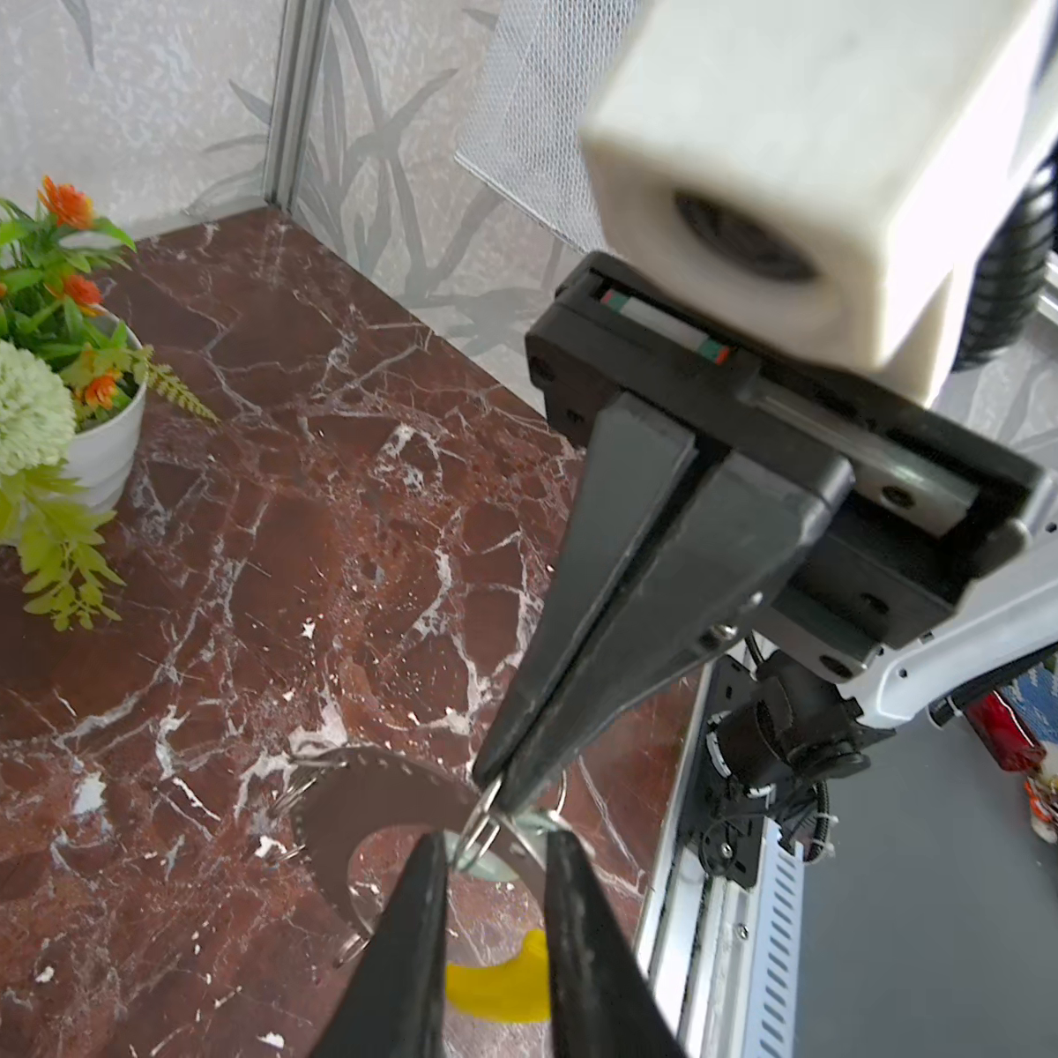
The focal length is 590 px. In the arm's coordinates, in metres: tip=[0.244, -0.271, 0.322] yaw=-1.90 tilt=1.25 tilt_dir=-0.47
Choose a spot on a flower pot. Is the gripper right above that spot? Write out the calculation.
Flower pot: pixel (99, 453)
Going straight down, the gripper lands at: (255, 1047)
Offset right in the picture ≈ -0.164 m
Offset up in the picture ≈ 0.243 m
Picture right, in the arm's axes = (cos(yaw), sin(yaw)) = (cos(-1.90), sin(-1.90)) = (-0.323, -0.946)
Picture up, in the arm's axes = (-sin(yaw), cos(yaw)) = (0.946, -0.323)
Move = offset right * picture right + offset up * picture up = -0.164 * (-0.323, -0.946) + 0.243 * (0.946, -0.323) = (0.283, 0.077) m
Target = tip + move = (0.244, -0.271) + (0.283, 0.077) = (0.527, -0.194) m
Distance to move = sqrt(0.283^2 + 0.077^2) = 0.293 m
Lined up (within 0.02 m)? 0.293 >= 0.02, so no
